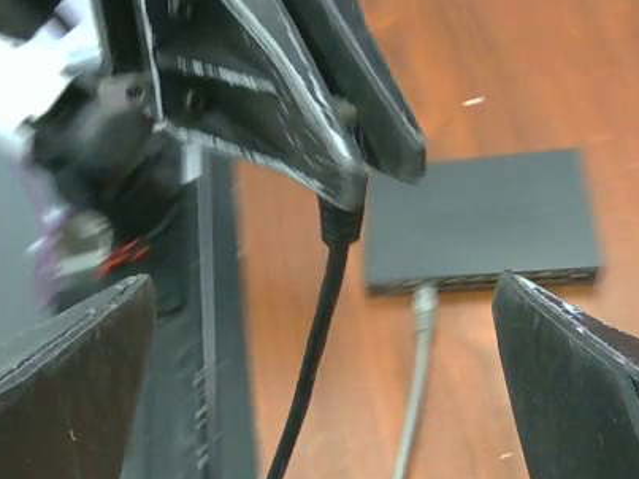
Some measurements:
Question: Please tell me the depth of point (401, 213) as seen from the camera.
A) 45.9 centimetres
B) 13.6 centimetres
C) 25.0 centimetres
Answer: A)

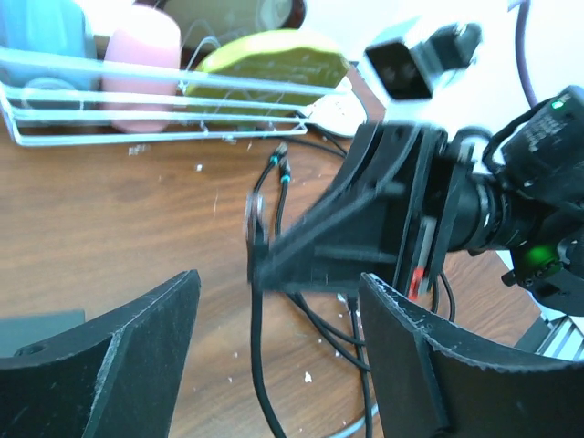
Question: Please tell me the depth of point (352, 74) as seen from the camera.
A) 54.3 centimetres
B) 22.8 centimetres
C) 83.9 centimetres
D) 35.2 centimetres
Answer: C)

